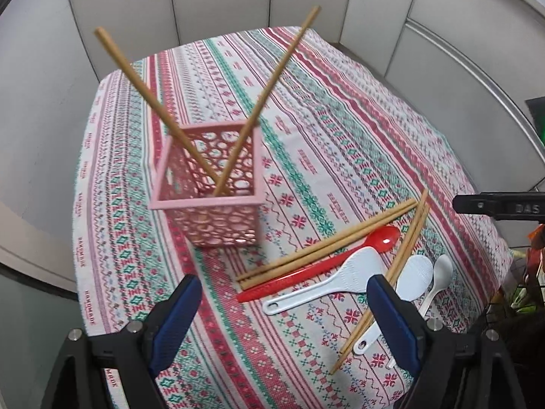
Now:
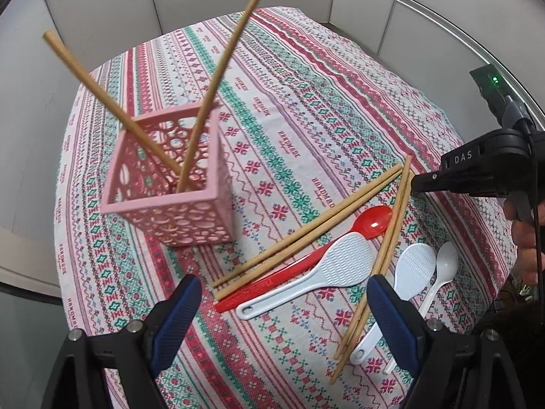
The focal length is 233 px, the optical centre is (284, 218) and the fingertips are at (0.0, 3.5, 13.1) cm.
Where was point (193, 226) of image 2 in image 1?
[228, 227]
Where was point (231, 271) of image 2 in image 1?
[254, 270]
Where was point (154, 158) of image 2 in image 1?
[190, 164]
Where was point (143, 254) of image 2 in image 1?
[170, 252]
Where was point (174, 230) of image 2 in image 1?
[209, 231]
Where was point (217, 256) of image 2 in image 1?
[242, 257]
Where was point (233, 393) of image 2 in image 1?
[250, 384]
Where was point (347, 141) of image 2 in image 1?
[358, 162]
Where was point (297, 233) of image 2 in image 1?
[318, 244]
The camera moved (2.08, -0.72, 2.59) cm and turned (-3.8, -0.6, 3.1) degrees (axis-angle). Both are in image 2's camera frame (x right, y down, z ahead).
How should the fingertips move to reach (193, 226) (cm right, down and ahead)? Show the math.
Match in image 1: (228, 227)
Lens distortion: too large to triangulate
Estimated depth ≈ 14.9 cm
Right of the camera ≈ -6.2 cm
Down from the camera ≈ 0.5 cm
Offset = (right, down, depth) - fingertips = (-6.2, 0.5, 14.9) - (0.0, 3.5, 13.1) = (-6.2, -3.0, 1.8) cm
Would closing now pinch that exact spot? no
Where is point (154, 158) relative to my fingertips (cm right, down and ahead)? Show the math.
Match in image 1: (190, 164)
Lens distortion: too large to triangulate
Estimated depth ≈ 15.7 cm
Right of the camera ≈ -10.2 cm
Down from the camera ≈ -4.6 cm
Offset = (right, down, depth) - fingertips = (-10.2, -4.6, 15.7) - (0.0, 3.5, 13.1) = (-10.2, -8.1, 2.6) cm
Would closing now pinch that exact spot? no
